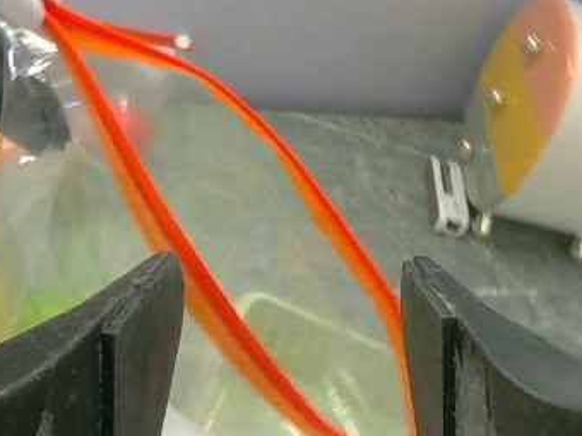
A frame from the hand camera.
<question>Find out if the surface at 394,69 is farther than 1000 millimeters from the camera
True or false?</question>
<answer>false</answer>
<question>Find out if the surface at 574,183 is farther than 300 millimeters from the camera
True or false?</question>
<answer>true</answer>
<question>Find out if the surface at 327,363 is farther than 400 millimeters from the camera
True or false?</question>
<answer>true</answer>
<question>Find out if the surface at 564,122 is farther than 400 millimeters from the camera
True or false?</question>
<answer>true</answer>
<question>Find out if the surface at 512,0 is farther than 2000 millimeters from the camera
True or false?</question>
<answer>false</answer>
